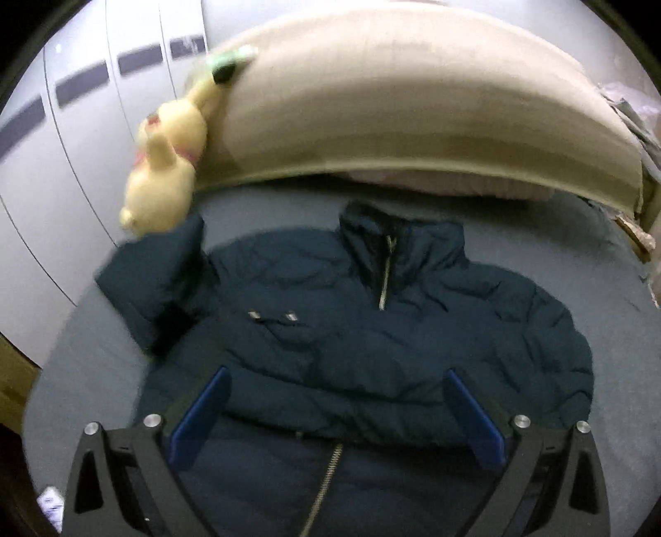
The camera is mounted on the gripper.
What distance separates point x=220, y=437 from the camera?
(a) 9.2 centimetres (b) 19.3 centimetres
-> (b)
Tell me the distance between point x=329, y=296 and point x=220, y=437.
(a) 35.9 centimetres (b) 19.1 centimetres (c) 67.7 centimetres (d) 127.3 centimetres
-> (b)
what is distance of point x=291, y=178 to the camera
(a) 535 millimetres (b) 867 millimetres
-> (a)
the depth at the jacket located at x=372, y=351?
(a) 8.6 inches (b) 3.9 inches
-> (a)
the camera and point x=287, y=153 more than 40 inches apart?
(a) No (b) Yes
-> (a)
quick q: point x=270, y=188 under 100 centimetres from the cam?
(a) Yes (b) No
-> (a)
